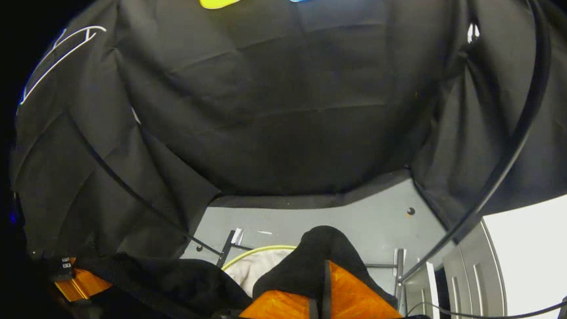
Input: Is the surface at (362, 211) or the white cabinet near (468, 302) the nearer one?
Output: white cabinet near (468, 302)
